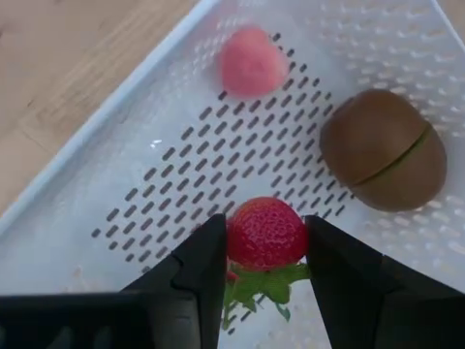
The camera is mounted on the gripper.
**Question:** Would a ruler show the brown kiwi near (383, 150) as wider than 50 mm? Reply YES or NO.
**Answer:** YES

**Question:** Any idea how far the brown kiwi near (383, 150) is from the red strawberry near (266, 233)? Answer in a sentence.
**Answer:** The brown kiwi near (383, 150) and the red strawberry near (266, 233) are 82 mm apart.

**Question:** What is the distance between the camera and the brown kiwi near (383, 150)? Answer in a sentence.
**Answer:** The distance between the lens and the brown kiwi near (383, 150) is 147 mm.

